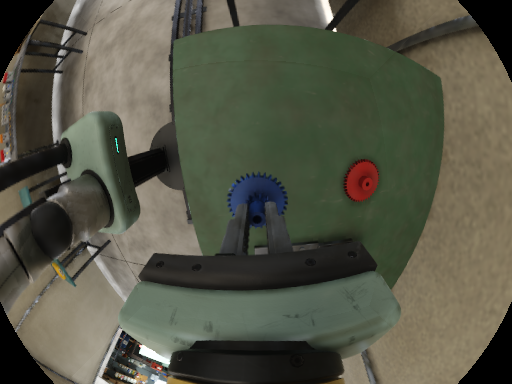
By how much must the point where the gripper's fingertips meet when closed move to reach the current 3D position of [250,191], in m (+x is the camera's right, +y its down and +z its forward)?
(-0.007, -0.020, 0.014)

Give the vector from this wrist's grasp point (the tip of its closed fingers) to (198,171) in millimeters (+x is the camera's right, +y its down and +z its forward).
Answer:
(-99, -54, 111)

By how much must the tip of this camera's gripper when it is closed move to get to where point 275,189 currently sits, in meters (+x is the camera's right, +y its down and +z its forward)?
(0.019, -0.022, 0.013)

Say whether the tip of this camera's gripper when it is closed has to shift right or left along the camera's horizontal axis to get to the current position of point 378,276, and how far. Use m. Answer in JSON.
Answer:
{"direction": "right", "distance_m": 0.048}

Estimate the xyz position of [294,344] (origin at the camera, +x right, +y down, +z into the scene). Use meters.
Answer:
(0.011, 0.042, 0.032)

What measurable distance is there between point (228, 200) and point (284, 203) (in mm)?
62

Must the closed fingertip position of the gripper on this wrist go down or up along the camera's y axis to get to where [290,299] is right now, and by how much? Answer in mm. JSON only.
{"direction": "down", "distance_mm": 18}

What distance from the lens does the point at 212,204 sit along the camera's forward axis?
295 mm

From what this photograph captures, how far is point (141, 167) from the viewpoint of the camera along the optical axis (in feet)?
2.136

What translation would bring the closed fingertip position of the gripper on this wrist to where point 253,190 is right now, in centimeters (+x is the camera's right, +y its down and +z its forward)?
(-0.4, -2.1, 1.4)

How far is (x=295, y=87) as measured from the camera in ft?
0.728

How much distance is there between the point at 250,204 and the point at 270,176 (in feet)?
0.116

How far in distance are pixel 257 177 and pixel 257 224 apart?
0.160 feet

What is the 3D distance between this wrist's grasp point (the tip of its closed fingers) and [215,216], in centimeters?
16.3

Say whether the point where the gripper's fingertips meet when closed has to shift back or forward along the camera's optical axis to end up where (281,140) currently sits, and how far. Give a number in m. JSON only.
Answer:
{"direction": "forward", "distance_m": 0.091}

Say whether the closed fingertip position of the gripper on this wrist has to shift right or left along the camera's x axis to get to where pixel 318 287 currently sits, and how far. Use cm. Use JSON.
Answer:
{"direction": "right", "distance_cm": 2.2}

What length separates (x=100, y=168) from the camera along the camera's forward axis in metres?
0.262

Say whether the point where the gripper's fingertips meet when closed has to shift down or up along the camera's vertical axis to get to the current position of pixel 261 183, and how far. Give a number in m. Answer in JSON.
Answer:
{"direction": "up", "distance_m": 0.028}

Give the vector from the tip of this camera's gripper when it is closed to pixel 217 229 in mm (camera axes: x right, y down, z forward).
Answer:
(-76, 54, 152)

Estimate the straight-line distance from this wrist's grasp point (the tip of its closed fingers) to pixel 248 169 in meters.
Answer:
0.123
